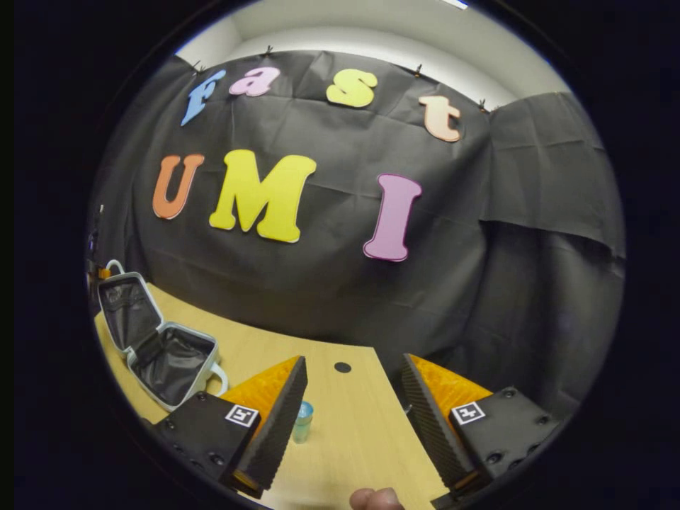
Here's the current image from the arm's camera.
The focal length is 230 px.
Query: Compute the depth of the table at [354, 439] in camera coordinates. (Unit: mm) Roughly is fine. Number only.
Result: 343
Query: If you measured straight from the spot at [434, 341] to the table at [354, 439] with a ruler, what would you get (mm)? Roughly is fine. Number only.
Result: 620
Query: What distance separates the spot at [438, 350] from the camera (mm)? Roughly is fine. Number only.
Result: 849
Query: Please verify whether the lens is less than 400 millimeters from the spot at [341, 317]. Reply YES or NO.
Result: NO
